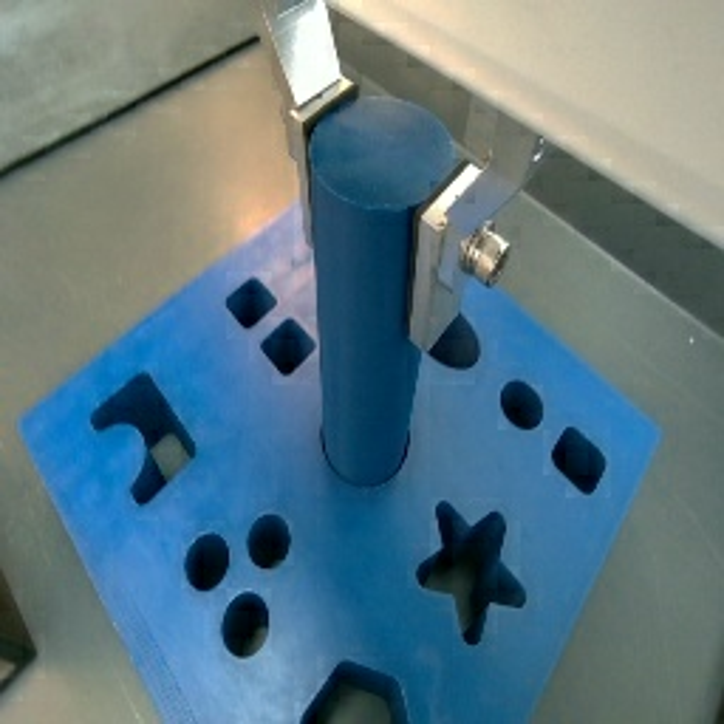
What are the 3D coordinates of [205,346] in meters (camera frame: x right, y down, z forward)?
(-0.078, -0.006, 0.230)

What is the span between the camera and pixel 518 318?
0.25 m

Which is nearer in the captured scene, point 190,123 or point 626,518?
point 626,518

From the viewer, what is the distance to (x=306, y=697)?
0.16 m

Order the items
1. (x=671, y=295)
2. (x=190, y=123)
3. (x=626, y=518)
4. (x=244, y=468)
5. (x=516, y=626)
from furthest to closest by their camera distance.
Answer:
(x=190, y=123) → (x=671, y=295) → (x=626, y=518) → (x=244, y=468) → (x=516, y=626)

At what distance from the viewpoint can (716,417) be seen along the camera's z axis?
283 mm

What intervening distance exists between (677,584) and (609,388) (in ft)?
0.29

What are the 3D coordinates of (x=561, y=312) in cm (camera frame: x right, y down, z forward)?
(14.9, -2.7, 31.6)

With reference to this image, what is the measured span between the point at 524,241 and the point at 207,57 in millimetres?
332

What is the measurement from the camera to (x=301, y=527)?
190mm

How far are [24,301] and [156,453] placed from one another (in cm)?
13.9

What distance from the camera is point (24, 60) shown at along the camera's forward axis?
1.166 feet

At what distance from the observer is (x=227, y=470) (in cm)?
20.0

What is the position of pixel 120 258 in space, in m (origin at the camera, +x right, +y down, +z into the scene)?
(-0.169, -0.056, 0.318)

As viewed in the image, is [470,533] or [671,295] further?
[671,295]

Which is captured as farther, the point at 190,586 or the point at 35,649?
the point at 35,649

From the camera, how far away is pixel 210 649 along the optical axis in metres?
0.17

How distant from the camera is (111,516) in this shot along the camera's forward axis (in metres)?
0.19

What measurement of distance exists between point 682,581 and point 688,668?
0.110 ft

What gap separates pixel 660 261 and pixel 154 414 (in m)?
0.35

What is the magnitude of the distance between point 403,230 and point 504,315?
0.16m

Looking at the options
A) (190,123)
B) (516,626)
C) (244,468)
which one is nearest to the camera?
(516,626)

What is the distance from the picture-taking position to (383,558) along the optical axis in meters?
0.19
